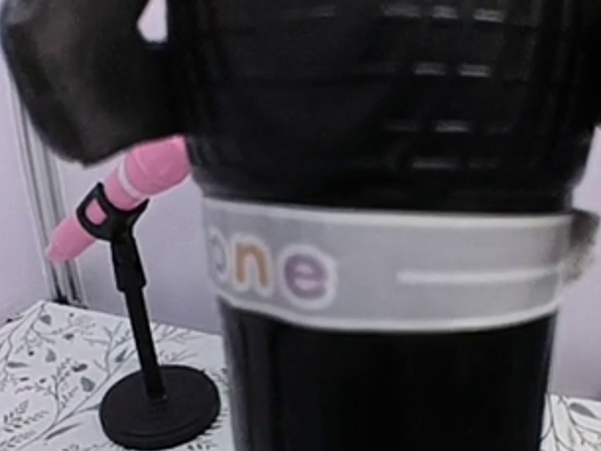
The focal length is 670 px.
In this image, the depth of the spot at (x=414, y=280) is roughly 0.055 meters.
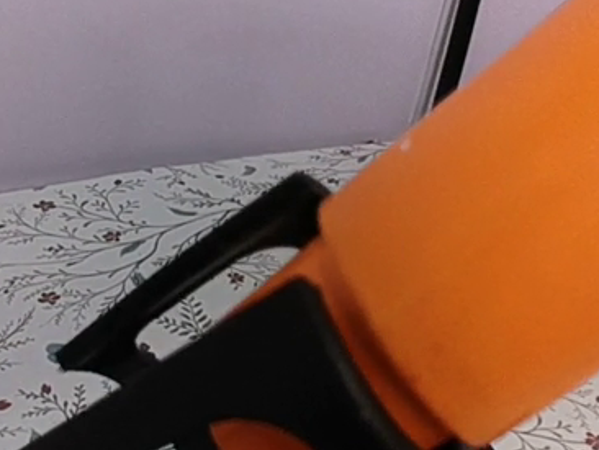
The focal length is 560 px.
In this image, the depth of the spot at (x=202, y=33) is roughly 0.524 meters.
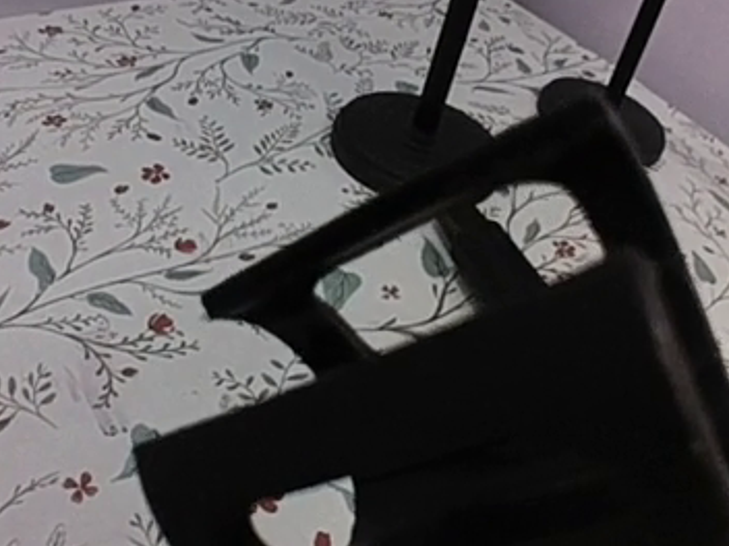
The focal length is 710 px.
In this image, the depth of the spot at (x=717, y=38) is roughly 0.617 meters.
